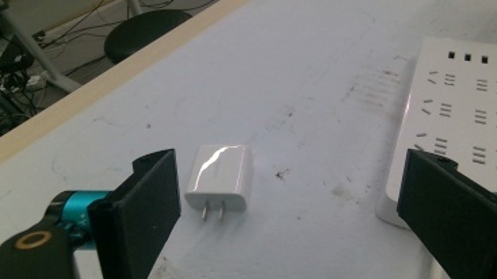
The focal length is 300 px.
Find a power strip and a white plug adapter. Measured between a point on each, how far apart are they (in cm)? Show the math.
Power strip: pixel (465, 111), depth ≈ 23.8 cm
White plug adapter: pixel (220, 186), depth ≈ 22.0 cm
Difference in the image plane ≈ 20.6 cm
Depth difference = 23.8 - 22.0 = 1.8 cm
Straight-line distance = √(difference in the image plane² + depth difference²) = √(20.6² + 1.8²) = 20.7 cm
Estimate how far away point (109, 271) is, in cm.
6.8
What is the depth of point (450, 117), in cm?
23.6
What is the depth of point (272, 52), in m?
0.374
